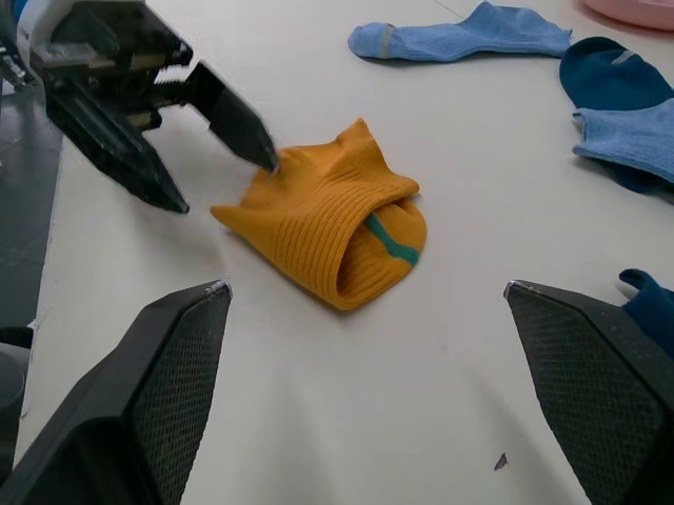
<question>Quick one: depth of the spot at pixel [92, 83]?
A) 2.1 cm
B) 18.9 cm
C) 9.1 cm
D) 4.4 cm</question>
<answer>B) 18.9 cm</answer>
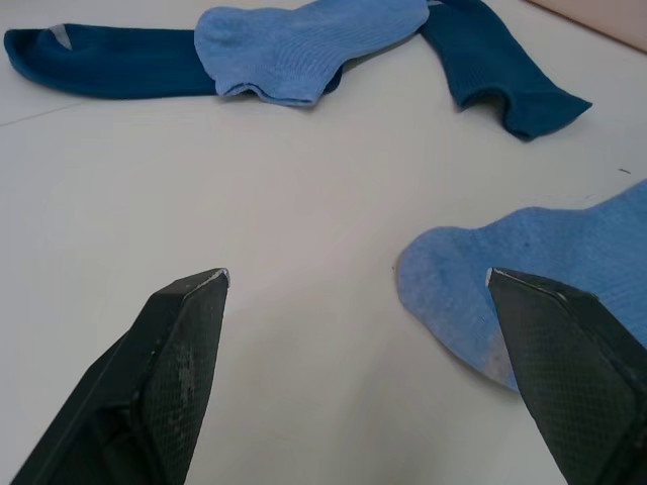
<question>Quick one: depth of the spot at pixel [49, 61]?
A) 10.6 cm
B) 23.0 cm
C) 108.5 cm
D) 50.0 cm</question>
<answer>B) 23.0 cm</answer>
